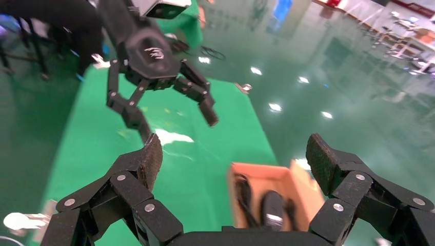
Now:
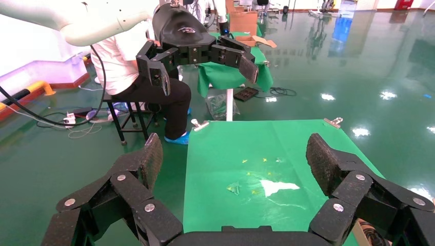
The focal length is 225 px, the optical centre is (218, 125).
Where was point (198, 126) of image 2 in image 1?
[100, 63]
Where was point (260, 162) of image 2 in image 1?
[160, 112]
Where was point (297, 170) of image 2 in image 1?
[194, 125]
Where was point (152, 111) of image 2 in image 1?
[55, 40]
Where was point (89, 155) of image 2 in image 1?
out of view
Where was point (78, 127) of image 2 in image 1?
out of view
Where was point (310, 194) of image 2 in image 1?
[201, 147]
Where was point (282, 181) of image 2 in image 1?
[177, 132]
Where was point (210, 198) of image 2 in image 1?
[94, 139]
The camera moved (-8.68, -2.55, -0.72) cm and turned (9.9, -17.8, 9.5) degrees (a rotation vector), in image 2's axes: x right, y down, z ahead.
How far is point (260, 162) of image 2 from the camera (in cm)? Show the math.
Match in image 1: (160, 112)
Lens distortion: small
Corrected for the turn = (160, 112) rotated by (-9.9, 17.8, -9.5) degrees = (233, 155)
Shift in x = 233 - 260 = -27 px
Pixels from centre = 233 - 218 = 15 px
Depth = (focal length * move right - pixels from centre * move ahead) / shift = (225 * (-8.68) - 15 * (-0.72)) / (-27) = (-1953 - (-10.8)) / (-27) = -1942.2 / (-27) = 71.9 cm
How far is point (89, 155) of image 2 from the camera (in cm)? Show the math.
Match in image 1: out of view, so can't triangulate
Depth by eye: about 169.2 cm
